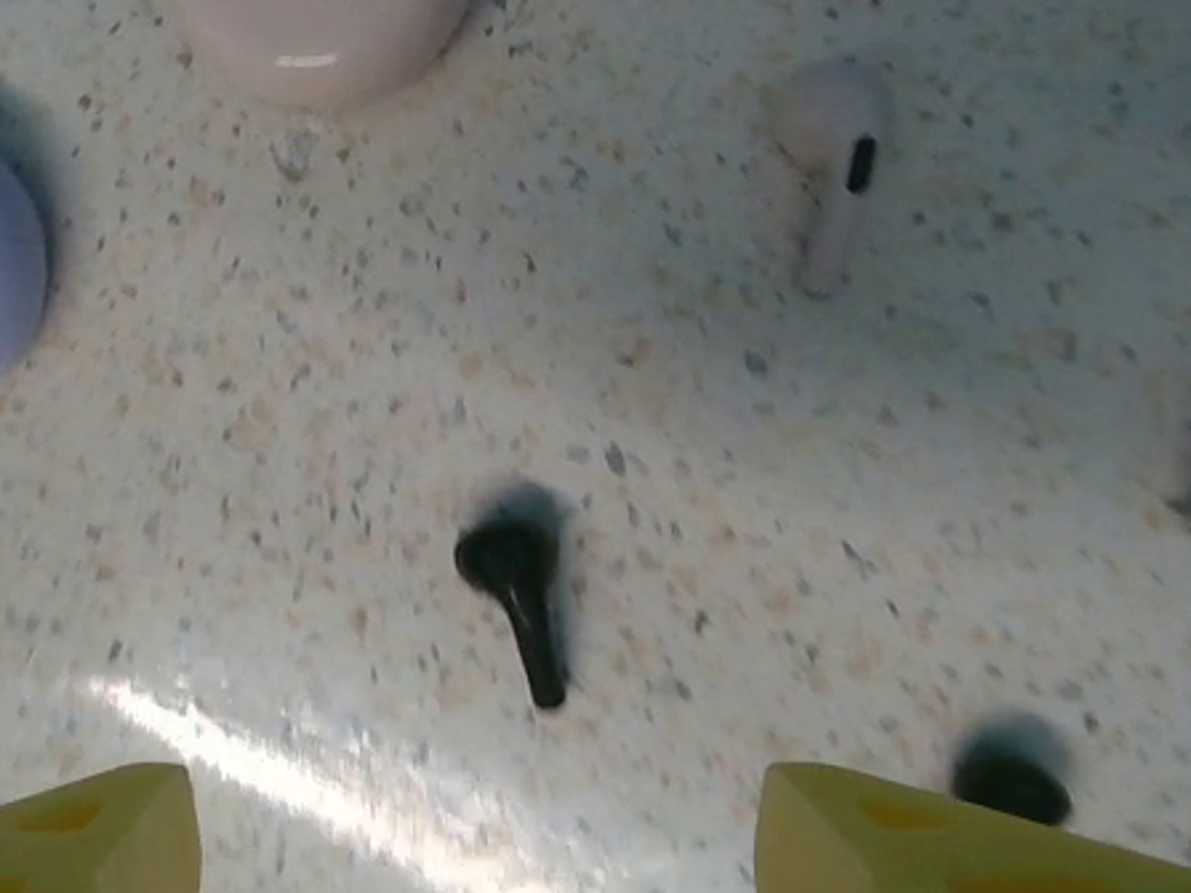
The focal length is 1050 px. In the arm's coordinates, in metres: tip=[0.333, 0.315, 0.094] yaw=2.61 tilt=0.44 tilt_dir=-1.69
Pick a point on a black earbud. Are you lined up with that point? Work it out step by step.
Black earbud: at (518, 582)
Going straight down, the gripper lands at: (560, 622)
Gap right in the image ≈ -0.005 m
Gap up in the image ≈ 0.007 m
Image right, in the arm's axes = (cos(yaw), sin(yaw)) = (cos(2.61), sin(2.61)) = (-0.862, 0.507)
Image up, in the arm's axes = (-sin(yaw), cos(yaw)) = (-0.507, -0.862)
Move = gap right × image right + gap up × image up = -0.005 × (-0.862, 0.507) + 0.007 × (-0.507, -0.862) = (0.001, -0.009) m
Goal = tip + move = (0.333, 0.315) + (0.001, -0.009) = (0.334, 0.306) m
Length of the move = √(0.001² + (-0.009)²) = 0.009 m
Lined up (within 0.02 m)? 0.009 < 0.02, so yes
